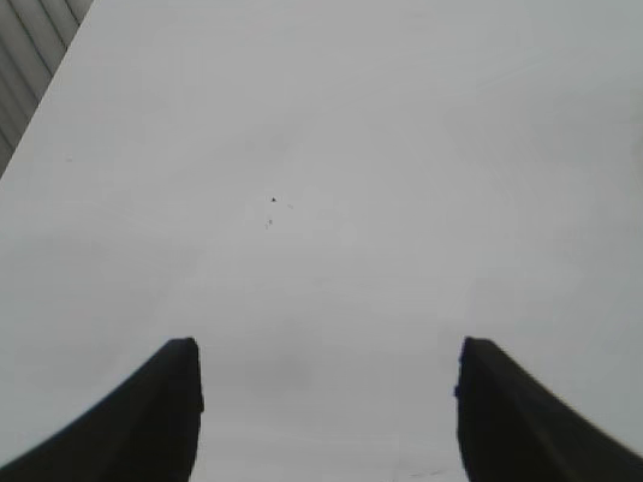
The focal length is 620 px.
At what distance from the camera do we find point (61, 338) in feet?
1.217

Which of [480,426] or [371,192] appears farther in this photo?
[371,192]

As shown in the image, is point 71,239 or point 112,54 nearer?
point 71,239

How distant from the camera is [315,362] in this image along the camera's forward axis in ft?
1.174

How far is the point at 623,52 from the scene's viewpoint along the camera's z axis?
51.5 centimetres

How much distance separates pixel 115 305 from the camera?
1.256 feet

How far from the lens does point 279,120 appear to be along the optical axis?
0.474 metres

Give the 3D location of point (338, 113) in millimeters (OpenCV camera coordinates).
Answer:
(13, -98, 477)

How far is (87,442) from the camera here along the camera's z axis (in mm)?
83

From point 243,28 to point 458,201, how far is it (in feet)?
0.838

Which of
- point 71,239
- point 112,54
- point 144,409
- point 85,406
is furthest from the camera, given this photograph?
point 112,54

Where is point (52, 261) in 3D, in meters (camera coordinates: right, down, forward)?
(-0.173, 0.013, 0.403)

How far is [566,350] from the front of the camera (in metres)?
0.357

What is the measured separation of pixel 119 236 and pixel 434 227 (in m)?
0.209

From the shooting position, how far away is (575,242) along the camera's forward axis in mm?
402

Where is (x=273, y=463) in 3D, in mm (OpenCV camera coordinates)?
(-25, 116, 326)

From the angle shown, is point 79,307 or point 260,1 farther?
point 260,1

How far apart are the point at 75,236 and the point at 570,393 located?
0.320 meters

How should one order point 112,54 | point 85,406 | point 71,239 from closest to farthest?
point 85,406 < point 71,239 < point 112,54

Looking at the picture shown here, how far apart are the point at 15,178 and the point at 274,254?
7.83 inches

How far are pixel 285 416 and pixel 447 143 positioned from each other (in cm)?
23.3

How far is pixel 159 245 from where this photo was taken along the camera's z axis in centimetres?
40.8

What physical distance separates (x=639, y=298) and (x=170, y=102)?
36.0 cm
